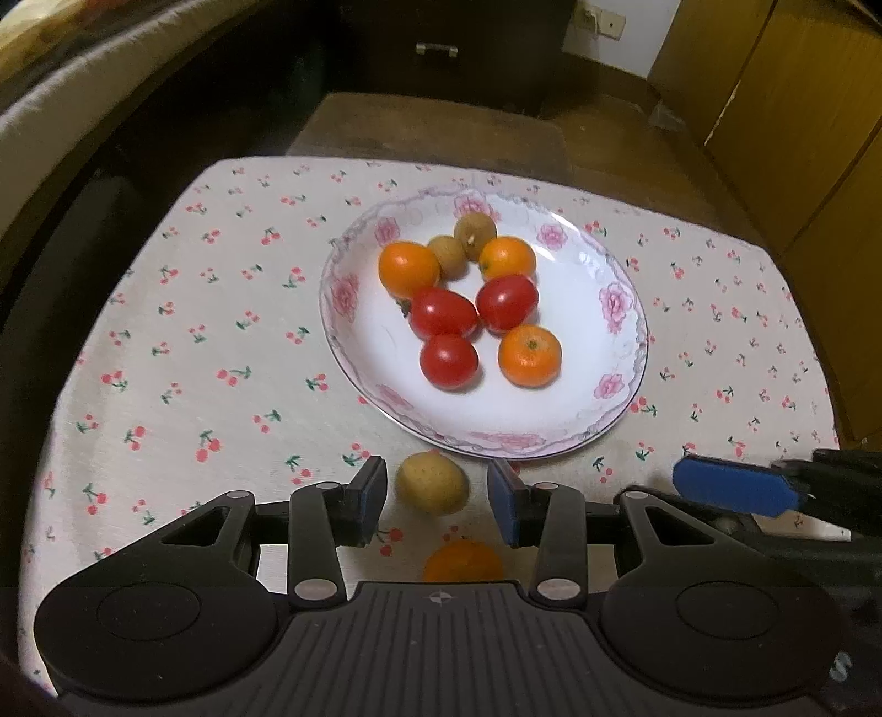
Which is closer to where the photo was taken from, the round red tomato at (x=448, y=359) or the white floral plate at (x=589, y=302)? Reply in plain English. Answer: In this photo, of the round red tomato at (x=448, y=359) and the white floral plate at (x=589, y=302), the one closer to the camera is the round red tomato.
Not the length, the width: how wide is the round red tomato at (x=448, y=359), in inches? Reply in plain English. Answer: For the round red tomato at (x=448, y=359), the width is 1.1 in.
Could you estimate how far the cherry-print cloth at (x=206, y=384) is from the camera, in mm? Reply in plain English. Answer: Seen from the camera, the cherry-print cloth at (x=206, y=384) lies at a depth of 202 mm.
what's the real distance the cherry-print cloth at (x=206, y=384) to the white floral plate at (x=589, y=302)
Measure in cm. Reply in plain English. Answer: The cherry-print cloth at (x=206, y=384) and the white floral plate at (x=589, y=302) sit about 23.7 cm from each other.
